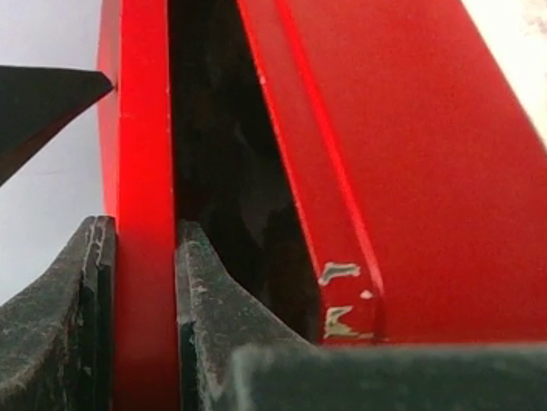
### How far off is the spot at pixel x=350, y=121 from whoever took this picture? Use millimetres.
151 millimetres

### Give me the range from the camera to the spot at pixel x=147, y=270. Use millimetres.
121 millimetres

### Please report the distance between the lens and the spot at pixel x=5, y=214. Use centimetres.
56.1 centimetres

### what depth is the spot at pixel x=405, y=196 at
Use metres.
0.143 metres

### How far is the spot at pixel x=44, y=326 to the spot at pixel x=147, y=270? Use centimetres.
3.8 centimetres

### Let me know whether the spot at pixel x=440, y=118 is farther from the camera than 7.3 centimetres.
yep

